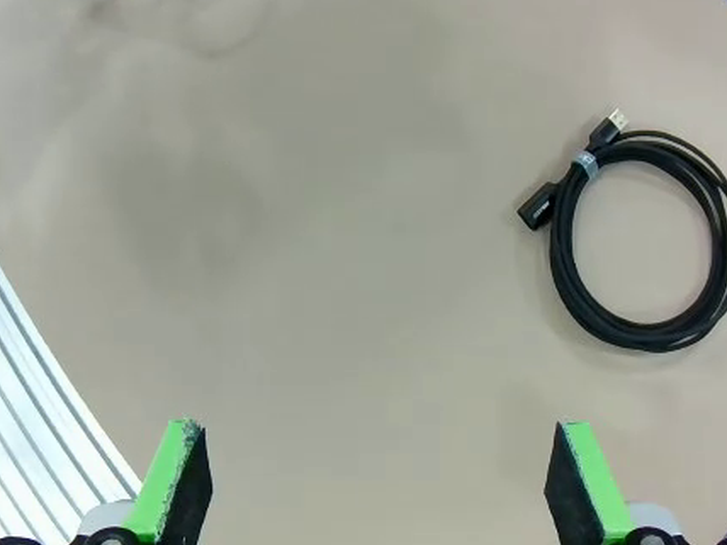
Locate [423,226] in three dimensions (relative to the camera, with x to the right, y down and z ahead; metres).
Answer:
(0.040, -0.030, 0.403)

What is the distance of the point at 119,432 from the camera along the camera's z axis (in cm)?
38.5

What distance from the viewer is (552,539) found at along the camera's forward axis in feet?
1.19

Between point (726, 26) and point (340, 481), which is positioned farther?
point (726, 26)

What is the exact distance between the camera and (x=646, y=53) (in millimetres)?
421

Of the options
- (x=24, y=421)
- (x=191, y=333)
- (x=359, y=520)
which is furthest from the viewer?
(x=24, y=421)

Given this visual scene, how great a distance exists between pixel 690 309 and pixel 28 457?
59.6cm

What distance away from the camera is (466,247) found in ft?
1.31

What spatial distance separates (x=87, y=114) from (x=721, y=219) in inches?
18.77

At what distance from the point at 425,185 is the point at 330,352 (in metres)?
0.13

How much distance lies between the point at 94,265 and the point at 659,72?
44.5cm

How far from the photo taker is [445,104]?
1.371 feet

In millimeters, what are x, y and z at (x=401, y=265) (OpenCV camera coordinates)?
(25, -4, 398)

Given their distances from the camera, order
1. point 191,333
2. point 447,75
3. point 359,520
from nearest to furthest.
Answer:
point 359,520
point 191,333
point 447,75

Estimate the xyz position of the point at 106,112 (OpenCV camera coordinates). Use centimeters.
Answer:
(-19.6, -12.2, 42.8)

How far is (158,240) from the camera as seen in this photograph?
40.8 cm

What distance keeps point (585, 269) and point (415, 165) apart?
134 millimetres

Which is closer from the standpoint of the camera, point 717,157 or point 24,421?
point 717,157

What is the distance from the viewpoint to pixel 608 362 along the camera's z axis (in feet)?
1.25

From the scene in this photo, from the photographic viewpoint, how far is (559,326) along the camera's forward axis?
0.39m

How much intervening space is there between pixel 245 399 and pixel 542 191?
0.778 ft

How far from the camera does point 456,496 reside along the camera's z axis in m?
0.37

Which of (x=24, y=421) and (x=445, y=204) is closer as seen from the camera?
(x=445, y=204)
